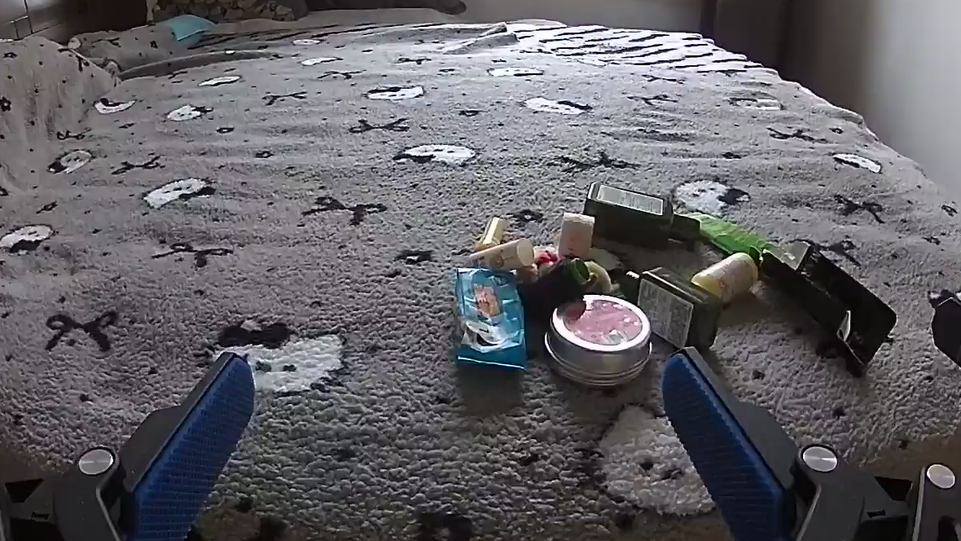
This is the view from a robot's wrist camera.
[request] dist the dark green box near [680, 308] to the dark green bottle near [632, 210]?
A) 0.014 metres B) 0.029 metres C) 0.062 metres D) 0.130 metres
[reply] D)
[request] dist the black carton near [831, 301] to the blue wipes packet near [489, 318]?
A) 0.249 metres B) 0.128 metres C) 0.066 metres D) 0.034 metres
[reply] A)
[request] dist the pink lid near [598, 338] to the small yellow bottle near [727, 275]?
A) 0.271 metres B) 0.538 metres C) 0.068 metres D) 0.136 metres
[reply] D)
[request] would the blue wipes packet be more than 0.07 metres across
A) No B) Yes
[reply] A)
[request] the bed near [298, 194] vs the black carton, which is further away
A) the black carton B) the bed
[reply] B)
